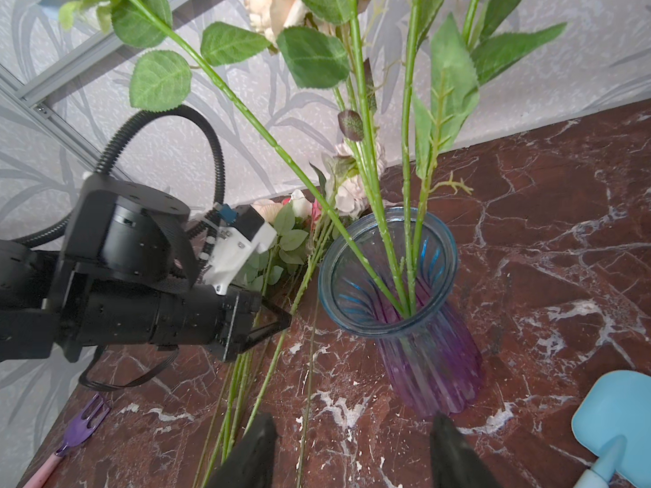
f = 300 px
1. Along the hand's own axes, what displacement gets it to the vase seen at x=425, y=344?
6.3 centimeters right, 7.6 centimeters down, 11.7 centimeters forward
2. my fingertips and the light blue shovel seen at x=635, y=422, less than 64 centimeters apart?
yes
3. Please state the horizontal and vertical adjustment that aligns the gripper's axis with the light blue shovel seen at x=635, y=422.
25.9 centimeters right, 15.6 centimeters down
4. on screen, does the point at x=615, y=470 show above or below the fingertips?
below
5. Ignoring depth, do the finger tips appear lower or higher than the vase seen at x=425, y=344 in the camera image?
lower
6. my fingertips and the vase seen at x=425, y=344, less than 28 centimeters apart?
yes
